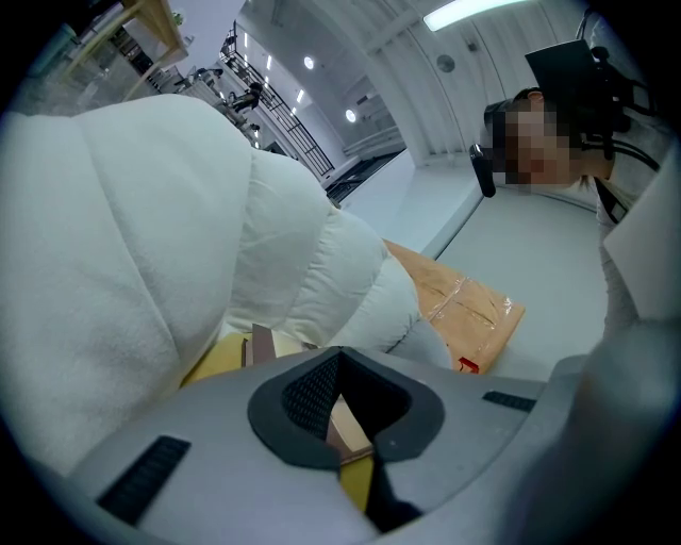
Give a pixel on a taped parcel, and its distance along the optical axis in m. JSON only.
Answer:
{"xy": [468, 314], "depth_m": 0.715}

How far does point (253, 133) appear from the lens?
13.286ft

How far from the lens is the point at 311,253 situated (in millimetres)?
308

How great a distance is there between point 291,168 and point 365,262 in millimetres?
252

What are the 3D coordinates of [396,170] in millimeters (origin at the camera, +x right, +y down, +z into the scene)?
(1012, -1853, 2556)

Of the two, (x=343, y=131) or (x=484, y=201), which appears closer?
(x=484, y=201)

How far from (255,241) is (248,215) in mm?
34

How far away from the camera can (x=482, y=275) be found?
941mm

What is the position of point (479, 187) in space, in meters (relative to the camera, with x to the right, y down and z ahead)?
(1.513, -0.924, 1.308)

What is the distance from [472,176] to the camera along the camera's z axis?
139.5 cm

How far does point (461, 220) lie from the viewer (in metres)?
1.301

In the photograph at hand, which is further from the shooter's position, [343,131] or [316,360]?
[343,131]

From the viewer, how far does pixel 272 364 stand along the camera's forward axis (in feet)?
0.256

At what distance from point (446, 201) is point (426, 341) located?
1.598 m

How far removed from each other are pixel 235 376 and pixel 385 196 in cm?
247.6

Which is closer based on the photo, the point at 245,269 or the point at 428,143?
the point at 245,269

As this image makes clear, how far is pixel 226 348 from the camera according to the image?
0.479 ft

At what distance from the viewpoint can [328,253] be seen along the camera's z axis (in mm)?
331
